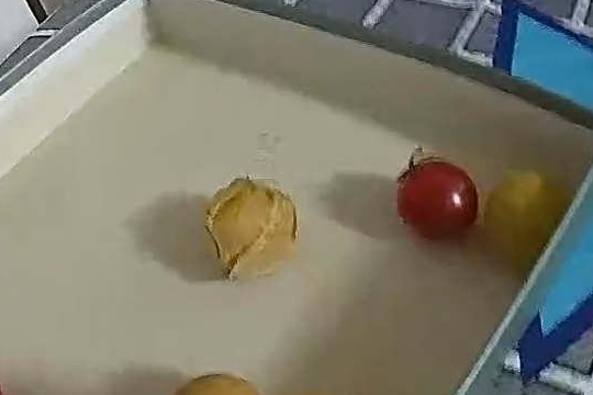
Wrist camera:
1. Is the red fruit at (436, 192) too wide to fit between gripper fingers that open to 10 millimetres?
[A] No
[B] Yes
B
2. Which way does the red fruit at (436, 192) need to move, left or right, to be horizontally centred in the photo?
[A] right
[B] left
B
